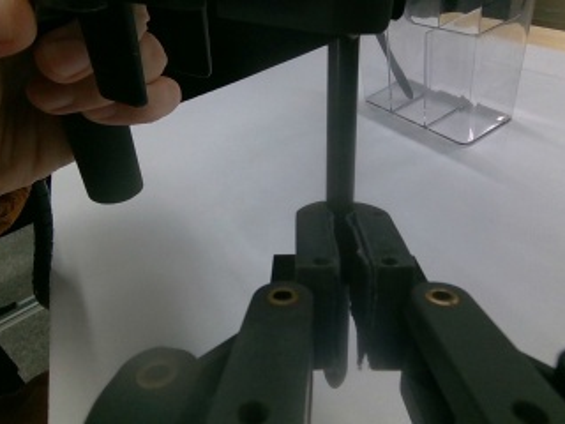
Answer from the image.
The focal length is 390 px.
[request] Where along the depth axis is the point at (346, 386), counting from the camera (centimetres)?
[reply] 17.9
[request] Where along the depth axis is the point at (511, 181), counting from the camera (centimetres)?
[reply] 25.0
[request] Where along the depth axis is the point at (13, 269), counting from the camera (centimetres)?
[reply] 146.9
[request] Where along the depth axis is the point at (78, 94), counting from the camera (centimetres)?
[reply] 17.2
[request] Where along the depth axis is the point at (452, 64), counting from the camera (centimetres)?
[reply] 25.8
[request] Where along the depth axis is the point at (417, 175), counting from the camera (centimetres)?
[reply] 27.7
[request] Depth to the point at (78, 370), please. Measure in centimetres.
[reply] 22.3
